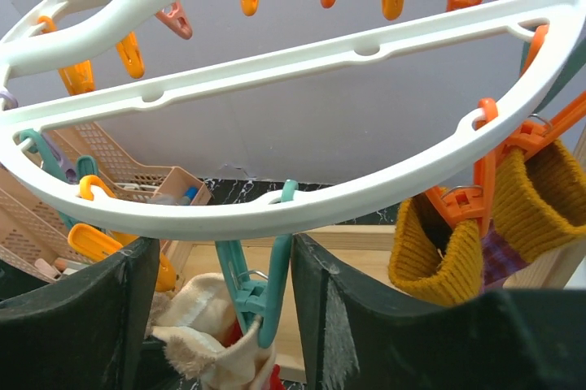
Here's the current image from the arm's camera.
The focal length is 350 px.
Comparing distances from the fingertips to the orange clip seen at (462,203) and to the teal clip seen at (256,294), the shorter one belongs to the teal clip.
